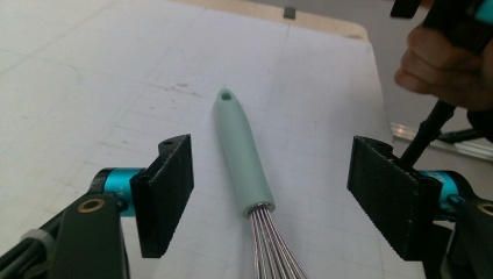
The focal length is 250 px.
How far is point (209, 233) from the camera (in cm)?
15.6
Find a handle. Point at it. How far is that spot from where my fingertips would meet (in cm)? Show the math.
Where the fingertips would meet: pixel (269, 153), depth ≈ 11.2 cm
Handle: pixel (252, 190), depth ≈ 15.1 cm
Ahead = object depth − fingertip depth = 15.1 − 11.2 = 3.9 cm
Right of the fingertips ≈ -0.6 cm
Down from the fingertips ≈ 2.4 cm
Distance = √(ahead² + right² + down²) = √(3.9² + (-0.6)² + 2.4²) = 4.6 cm
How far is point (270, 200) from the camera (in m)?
0.150
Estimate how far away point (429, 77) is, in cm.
19.2
